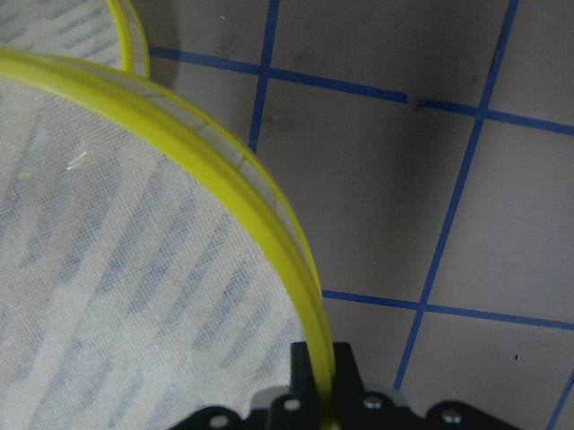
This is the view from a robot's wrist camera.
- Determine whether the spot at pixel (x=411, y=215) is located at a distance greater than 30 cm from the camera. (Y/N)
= Y
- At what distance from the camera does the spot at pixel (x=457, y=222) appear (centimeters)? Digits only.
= 47.9
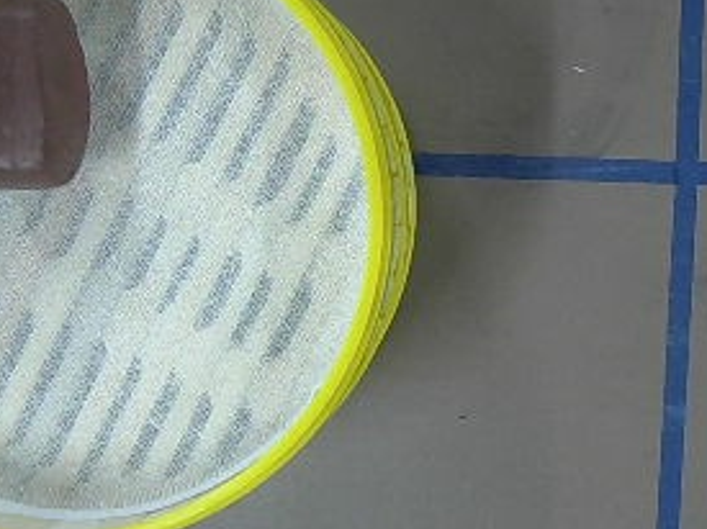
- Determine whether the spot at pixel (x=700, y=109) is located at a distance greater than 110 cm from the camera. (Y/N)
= N
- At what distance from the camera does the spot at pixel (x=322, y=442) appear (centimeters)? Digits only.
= 52.1
